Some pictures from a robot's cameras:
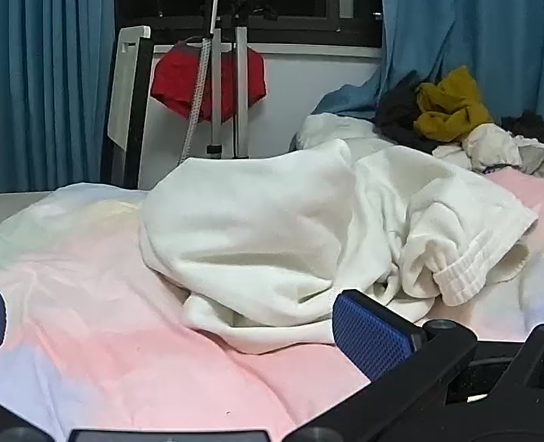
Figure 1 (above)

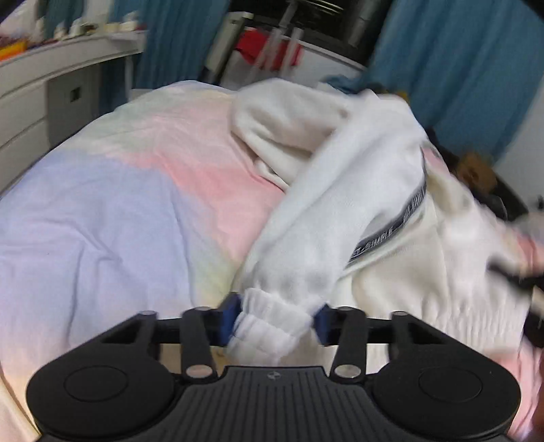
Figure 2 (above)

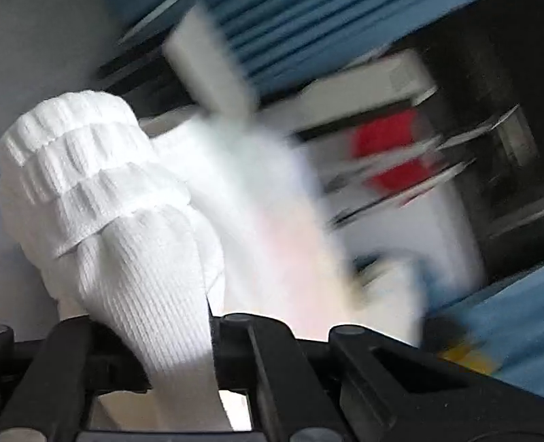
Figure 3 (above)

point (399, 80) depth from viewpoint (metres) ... 1.6
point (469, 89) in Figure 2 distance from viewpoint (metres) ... 1.2
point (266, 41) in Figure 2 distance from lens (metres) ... 1.2
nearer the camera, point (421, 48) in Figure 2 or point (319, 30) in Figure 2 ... point (421, 48) in Figure 2
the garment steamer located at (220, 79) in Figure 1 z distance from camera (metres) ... 1.7
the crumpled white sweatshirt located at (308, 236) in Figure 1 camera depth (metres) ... 0.5
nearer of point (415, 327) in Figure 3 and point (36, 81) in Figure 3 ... point (36, 81) in Figure 3
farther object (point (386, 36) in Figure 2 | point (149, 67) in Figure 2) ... point (149, 67) in Figure 2
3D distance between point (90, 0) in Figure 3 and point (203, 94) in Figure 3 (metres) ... 0.9
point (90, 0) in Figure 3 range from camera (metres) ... 1.8
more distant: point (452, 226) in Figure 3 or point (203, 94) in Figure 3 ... point (452, 226) in Figure 3
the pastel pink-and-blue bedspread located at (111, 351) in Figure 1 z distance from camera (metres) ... 0.4
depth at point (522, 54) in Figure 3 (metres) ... 2.0
